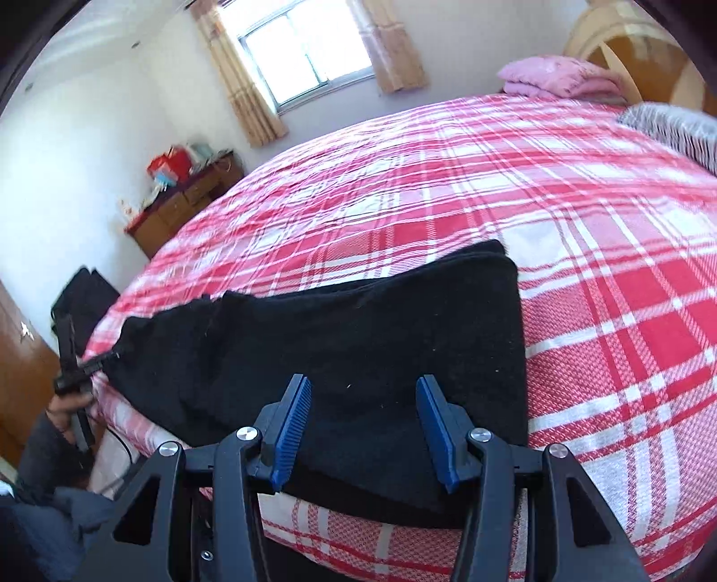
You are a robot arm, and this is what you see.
Depth estimate for the pants near column 359, row 349, please. Answer in a sentence.
=> It's roughly 15.7 cm from the lens.
Give the depth of pixel column 165, row 247 relative to the camera. Answer in a sentence.
=> The camera is 69.7 cm from pixel column 165, row 247.
Estimate the real-world distance between the pants near column 359, row 349 and pixel column 308, row 111. Tell me briefly.
=> Roughly 248.5 cm in a straight line.
Which is more close to camera, pixel column 219, row 236 or pixel column 308, row 111? Answer in a sentence.
=> Pixel column 219, row 236 is the nearer one.
Out of pixel column 570, row 172 and pixel column 369, row 128, which one is the farther away? Tell me briefly.
=> pixel column 369, row 128
How far would I have to move to get from pixel column 165, row 247 to pixel column 453, row 456 in a straight line? Tell me briefly.
=> approx 93.3 cm
Please report the distance between the lens and pixel column 162, row 126. Answer in a sentence.
=> Pixel column 162, row 126 sits about 182.7 cm away.
How far is pixel column 369, row 128 to pixel column 162, row 126? Tell me briefly.
=> About 259.5 cm apart.
